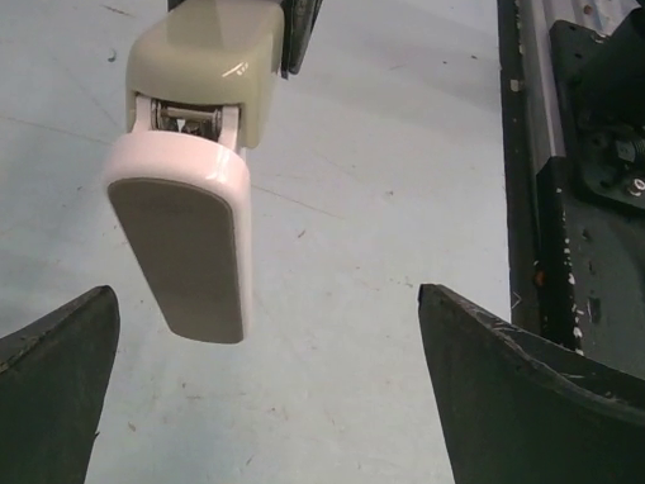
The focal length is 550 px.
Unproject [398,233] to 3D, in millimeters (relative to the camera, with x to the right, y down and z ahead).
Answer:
(40, -5, 297)

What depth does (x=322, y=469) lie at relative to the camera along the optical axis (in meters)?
0.216

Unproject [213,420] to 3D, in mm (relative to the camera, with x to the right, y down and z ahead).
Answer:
(-44, 71, 214)

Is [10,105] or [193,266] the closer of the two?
[193,266]

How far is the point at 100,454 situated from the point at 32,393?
0.121m

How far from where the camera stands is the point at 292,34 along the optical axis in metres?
0.154

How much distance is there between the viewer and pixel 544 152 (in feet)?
1.242

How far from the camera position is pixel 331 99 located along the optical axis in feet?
1.135

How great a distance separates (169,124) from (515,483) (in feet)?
0.299

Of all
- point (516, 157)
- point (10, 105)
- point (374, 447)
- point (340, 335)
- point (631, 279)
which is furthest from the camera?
point (516, 157)

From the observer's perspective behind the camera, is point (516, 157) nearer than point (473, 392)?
No

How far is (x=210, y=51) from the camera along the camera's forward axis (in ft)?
0.345

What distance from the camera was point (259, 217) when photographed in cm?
27.7

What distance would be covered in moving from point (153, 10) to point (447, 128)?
8.23 inches

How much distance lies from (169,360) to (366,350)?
0.088 meters

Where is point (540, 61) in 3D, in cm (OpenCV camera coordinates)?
(16.8, -14.1, 43.6)

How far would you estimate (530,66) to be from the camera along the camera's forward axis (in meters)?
0.445

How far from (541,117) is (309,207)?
0.208m

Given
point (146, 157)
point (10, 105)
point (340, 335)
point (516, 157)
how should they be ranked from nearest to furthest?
point (146, 157) → point (340, 335) → point (10, 105) → point (516, 157)

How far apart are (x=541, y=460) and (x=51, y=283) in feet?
0.675

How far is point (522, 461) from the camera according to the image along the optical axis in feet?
0.300

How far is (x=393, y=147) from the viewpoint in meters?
0.336

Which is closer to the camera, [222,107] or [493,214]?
[222,107]
